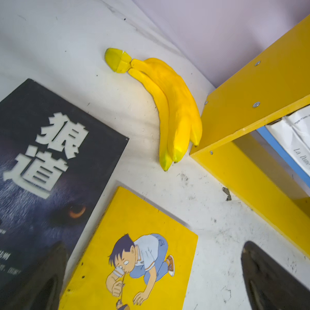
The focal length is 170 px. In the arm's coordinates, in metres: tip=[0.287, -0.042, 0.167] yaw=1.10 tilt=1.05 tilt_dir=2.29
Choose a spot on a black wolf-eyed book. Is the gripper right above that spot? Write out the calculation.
Black wolf-eyed book: pixel (7, 182)
Going straight down, the gripper lands at: (90, 249)
Gap right in the picture ≈ -0.093 m
Gap up in the picture ≈ 0.058 m
Picture right, in the arm's axes = (cos(yaw), sin(yaw)) = (cos(1.10), sin(1.10)) = (0.454, 0.891)
Picture up, in the arm's axes = (-sin(yaw), cos(yaw)) = (-0.891, 0.454)
Move = gap right * picture right + gap up * picture up = -0.093 * (0.454, 0.891) + 0.058 * (-0.891, 0.454) = (-0.094, -0.057) m
Target = tip + move = (0.287, -0.042) + (-0.094, -0.057) = (0.193, -0.099) m
Distance to move = sqrt((-0.094)^2 + (-0.057)^2) = 0.110 m
Lined up (within 0.02 m)? 0.110 >= 0.02, so no
